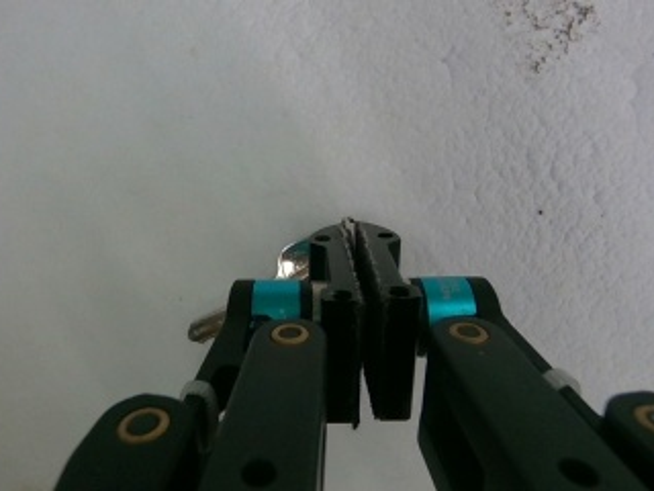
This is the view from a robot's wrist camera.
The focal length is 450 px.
Point (170, 320) appears at a camera distance of 12.8 centimetres.
From the lens, point (466, 99) is about 12.0 centimetres away.
The distance from the camera to point (123, 82) is 12.2 centimetres.
In the real scene, point (466, 99) and point (123, 82) are separated by 9.5 centimetres, point to point.
The distance between the lens and point (581, 174) is 12.1 centimetres.
From the viewpoint of this photo, point (7, 152) is 12.5 centimetres away.
Point (377, 438) sits 12.9 centimetres from the camera.
